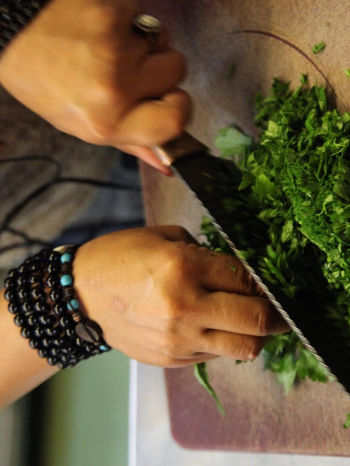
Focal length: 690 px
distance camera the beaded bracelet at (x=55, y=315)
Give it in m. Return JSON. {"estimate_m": 0.400}
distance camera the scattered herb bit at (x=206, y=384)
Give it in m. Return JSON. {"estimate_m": 0.444}
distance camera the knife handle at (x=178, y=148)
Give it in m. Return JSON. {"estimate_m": 0.383}
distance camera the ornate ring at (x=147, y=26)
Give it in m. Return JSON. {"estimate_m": 0.365}
